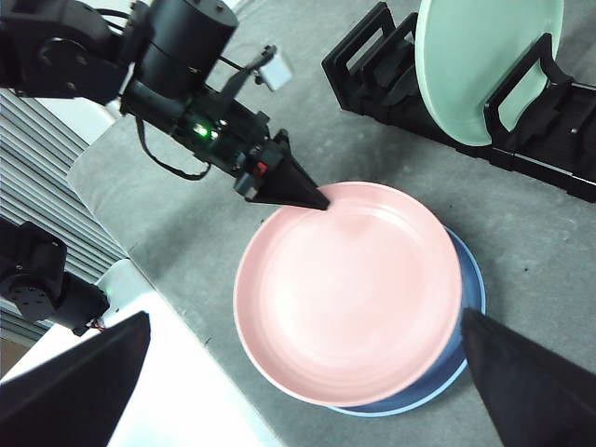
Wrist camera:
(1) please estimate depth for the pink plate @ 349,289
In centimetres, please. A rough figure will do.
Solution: approx. 38cm
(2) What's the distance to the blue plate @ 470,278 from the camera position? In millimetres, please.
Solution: approx. 368mm
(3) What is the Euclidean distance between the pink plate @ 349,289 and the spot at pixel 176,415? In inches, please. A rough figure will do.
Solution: approx. 9in
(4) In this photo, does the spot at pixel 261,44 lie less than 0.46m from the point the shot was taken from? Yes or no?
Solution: no
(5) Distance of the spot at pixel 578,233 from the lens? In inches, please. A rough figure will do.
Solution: approx. 15in
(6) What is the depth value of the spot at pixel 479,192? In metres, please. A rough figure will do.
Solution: approx. 0.43m
